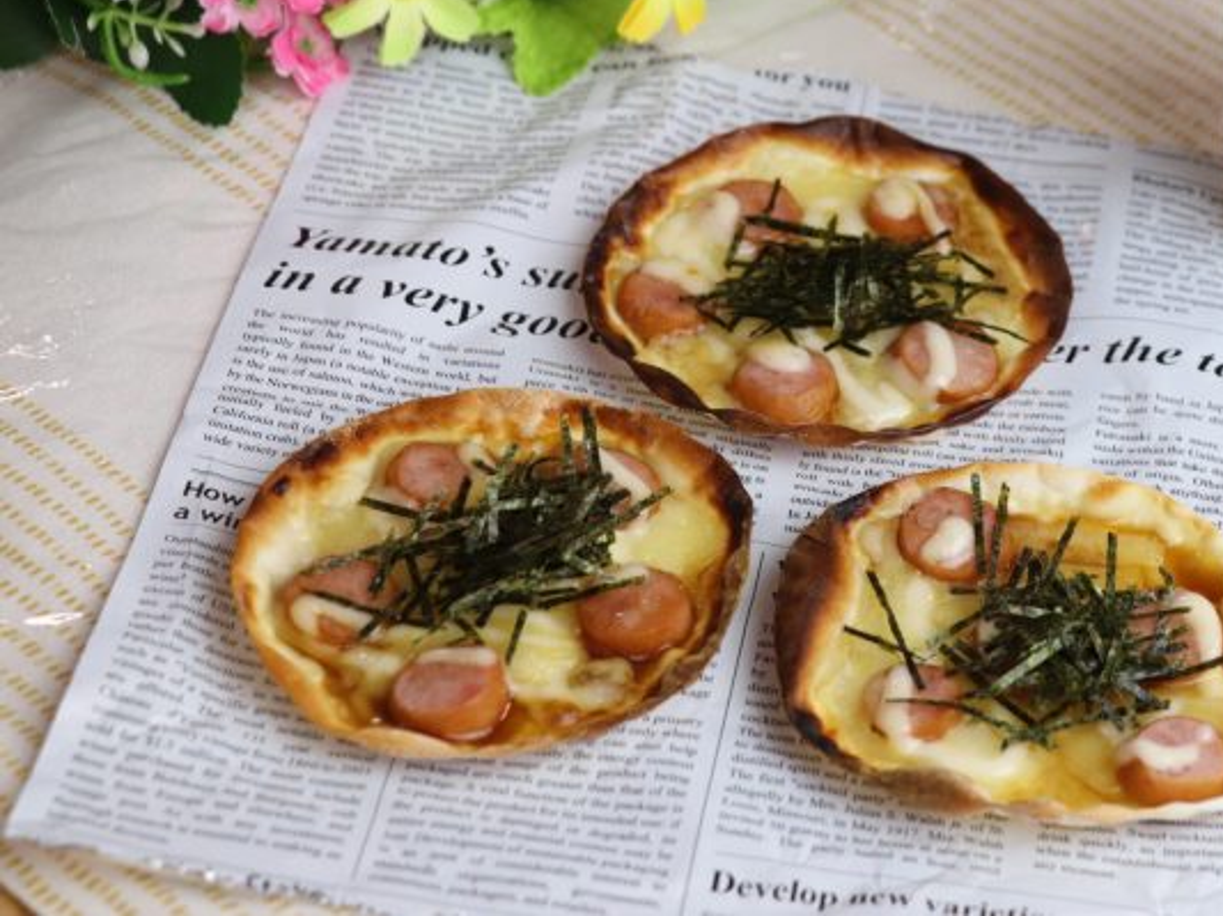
Operator: Where along the depth axis is the mini pizza seen at (1038, 648), counting from the camera in cm? Round it. Answer in JSON.
Robot: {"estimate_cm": 52}
Operator: is the sliced sausage seen at (639, 616) thinner than 1 cm across
Answer in JSON.
Robot: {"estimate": false}
Operator: If you stretched a string from the mini pizza seen at (1038, 648) straight to the sliced sausage seen at (639, 616), how long would it be in cm? Round it. Answer in JSON.
Robot: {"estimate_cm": 7}
